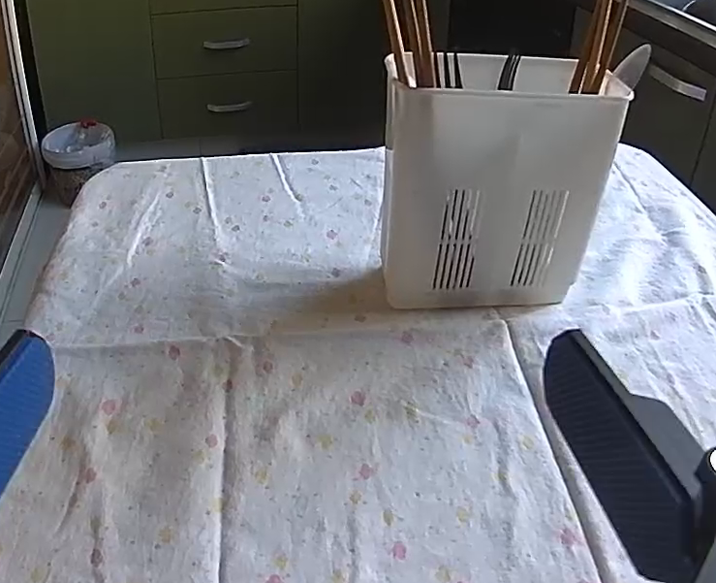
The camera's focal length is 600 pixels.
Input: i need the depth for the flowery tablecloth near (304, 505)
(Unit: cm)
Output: 28.8 cm
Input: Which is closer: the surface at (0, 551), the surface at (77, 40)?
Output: the surface at (0, 551)
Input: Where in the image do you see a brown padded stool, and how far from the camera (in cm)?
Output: no brown padded stool visible
